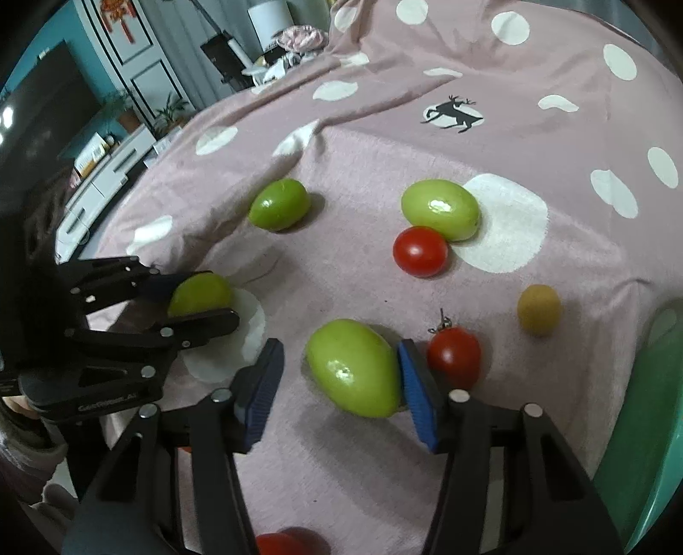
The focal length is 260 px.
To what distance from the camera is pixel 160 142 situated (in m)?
0.70

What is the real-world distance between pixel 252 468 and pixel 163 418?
0.250 feet

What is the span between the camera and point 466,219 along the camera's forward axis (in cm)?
13.5

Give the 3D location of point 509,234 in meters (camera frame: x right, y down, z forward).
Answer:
(0.106, -0.029, 0.142)

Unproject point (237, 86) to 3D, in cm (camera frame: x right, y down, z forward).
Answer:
(-55.1, -100.0, 100.4)

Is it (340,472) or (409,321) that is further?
(409,321)

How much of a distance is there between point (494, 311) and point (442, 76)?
0.39 m

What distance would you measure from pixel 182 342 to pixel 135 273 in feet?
0.22

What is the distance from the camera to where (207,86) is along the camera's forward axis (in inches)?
56.73

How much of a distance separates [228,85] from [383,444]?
83.45 inches

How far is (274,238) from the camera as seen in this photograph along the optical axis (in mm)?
190

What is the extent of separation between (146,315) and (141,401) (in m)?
0.10

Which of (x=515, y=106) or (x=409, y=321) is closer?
(x=409, y=321)

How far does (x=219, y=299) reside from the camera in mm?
151

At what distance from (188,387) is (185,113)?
8.291 feet

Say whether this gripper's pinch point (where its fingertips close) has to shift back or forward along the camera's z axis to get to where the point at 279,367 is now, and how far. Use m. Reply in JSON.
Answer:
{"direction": "back", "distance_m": 0.019}

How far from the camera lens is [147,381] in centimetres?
8.4

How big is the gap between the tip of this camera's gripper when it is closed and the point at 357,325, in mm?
21

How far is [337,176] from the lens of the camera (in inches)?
7.91

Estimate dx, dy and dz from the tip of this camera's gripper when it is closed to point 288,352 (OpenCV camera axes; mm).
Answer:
(-33, 5, 14)

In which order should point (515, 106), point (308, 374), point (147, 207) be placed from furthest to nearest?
1. point (147, 207)
2. point (515, 106)
3. point (308, 374)

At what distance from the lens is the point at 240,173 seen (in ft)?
0.82

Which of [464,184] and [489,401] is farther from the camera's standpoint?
[464,184]

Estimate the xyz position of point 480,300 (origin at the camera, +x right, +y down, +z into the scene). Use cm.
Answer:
(7.8, 1.2, 13.4)

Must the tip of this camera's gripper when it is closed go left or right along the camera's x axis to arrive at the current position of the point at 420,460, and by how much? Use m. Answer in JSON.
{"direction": "right", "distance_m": 0.035}

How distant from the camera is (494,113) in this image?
225 millimetres

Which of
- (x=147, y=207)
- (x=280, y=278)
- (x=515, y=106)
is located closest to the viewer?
(x=280, y=278)
